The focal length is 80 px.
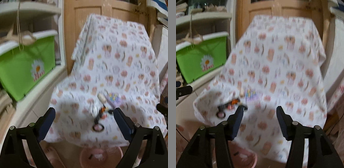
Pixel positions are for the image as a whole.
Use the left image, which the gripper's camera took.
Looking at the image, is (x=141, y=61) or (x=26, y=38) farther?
(x=141, y=61)

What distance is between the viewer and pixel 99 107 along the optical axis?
0.297m

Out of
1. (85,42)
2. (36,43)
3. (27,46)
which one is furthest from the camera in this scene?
(85,42)

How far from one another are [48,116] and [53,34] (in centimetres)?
47.2

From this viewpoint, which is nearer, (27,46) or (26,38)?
(26,38)

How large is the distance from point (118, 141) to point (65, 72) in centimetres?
57.4

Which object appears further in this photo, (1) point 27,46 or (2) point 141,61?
(2) point 141,61

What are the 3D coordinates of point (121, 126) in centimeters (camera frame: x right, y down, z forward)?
(4.5, 5.1, 7.9)

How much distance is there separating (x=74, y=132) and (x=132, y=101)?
0.305 meters

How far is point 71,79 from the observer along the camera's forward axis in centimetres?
33.8

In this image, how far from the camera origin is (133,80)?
326mm

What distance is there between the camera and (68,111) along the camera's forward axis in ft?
0.988

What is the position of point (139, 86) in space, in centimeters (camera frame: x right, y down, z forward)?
(28.4, 1.0, 33.7)

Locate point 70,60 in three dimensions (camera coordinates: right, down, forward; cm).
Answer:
(-10.5, -18.1, 59.8)

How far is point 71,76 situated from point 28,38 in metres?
0.273

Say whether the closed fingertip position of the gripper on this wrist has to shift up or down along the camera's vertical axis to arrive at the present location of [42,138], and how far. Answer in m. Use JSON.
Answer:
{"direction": "down", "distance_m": 0.018}

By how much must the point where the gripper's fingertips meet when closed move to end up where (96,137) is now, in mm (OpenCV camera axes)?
(40, 136, 88)

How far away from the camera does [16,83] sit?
254mm

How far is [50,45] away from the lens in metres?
0.418

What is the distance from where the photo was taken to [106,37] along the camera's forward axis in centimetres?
26.7

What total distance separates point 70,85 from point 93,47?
183 mm

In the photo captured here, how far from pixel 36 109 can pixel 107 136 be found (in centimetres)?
35.2

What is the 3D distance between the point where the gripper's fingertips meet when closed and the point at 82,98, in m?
0.233

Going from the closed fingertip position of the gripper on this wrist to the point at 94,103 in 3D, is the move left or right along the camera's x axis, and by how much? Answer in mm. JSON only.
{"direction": "right", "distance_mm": 48}

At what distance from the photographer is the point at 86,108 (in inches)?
12.36

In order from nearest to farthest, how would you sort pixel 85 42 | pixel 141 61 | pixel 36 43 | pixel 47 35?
1. pixel 141 61
2. pixel 36 43
3. pixel 47 35
4. pixel 85 42

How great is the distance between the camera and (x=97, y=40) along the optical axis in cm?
27.7
